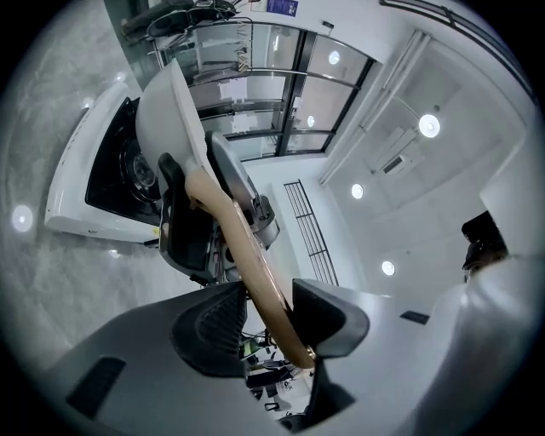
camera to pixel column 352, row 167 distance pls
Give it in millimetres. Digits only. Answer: 3604
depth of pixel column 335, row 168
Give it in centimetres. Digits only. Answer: 377.8
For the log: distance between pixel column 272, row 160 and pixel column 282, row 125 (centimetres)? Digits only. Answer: 106.6
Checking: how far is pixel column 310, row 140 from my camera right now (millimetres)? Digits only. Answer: 3353
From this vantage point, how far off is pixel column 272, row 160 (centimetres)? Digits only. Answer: 353.3
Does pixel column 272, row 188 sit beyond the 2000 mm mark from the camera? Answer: Yes
